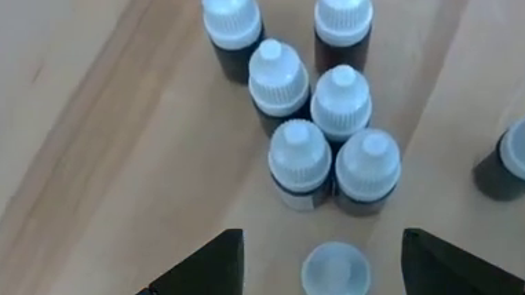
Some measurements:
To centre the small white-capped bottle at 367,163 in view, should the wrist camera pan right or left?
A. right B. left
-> A
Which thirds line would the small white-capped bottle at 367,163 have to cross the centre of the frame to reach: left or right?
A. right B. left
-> B
